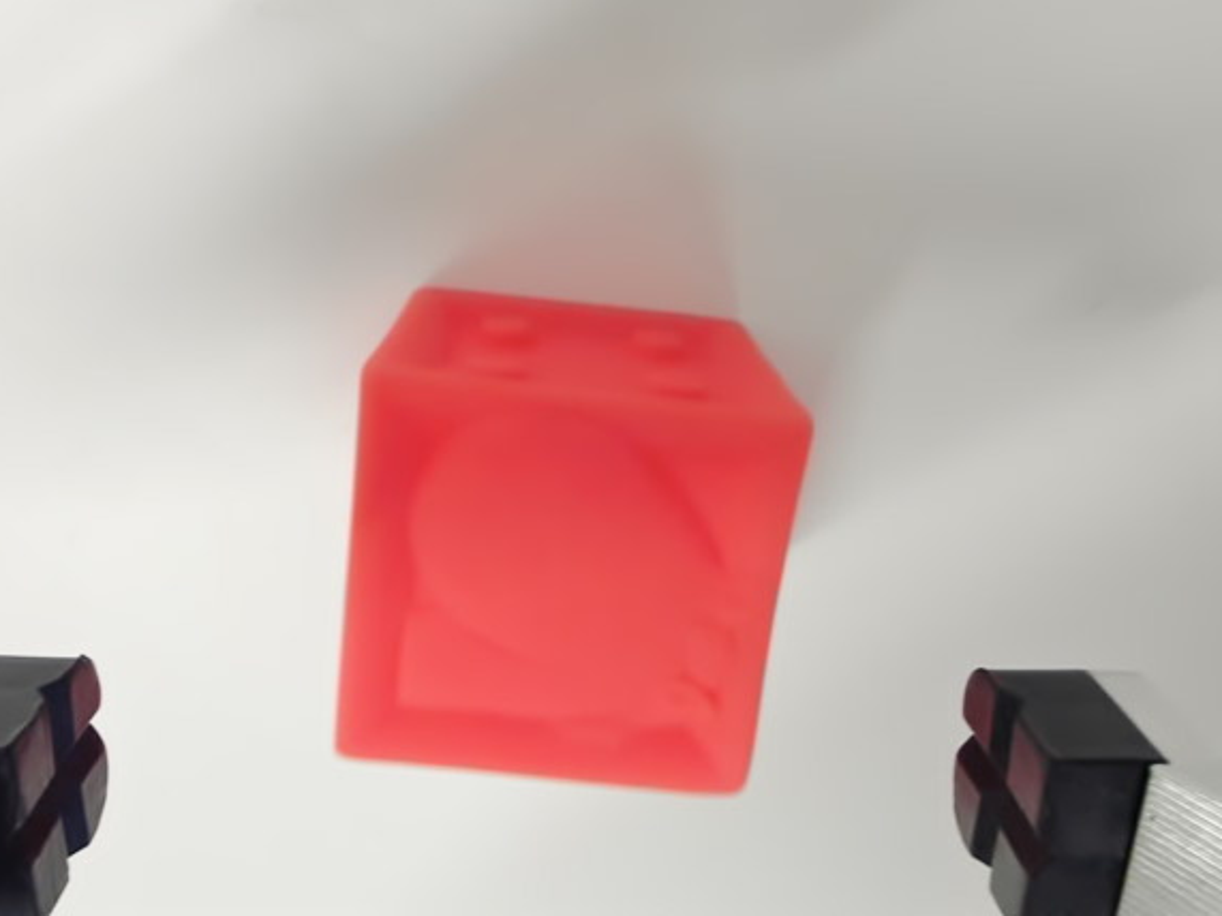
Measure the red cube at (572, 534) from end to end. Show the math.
Actual span ≈ 6.9 cm
Opposite edges: (548, 773), (596, 307)
Apparent span = √((596 - 548)² + (773 - 307)²) = 468 px
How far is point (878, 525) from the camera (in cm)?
18.7
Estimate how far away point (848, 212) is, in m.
0.170
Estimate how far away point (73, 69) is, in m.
0.165
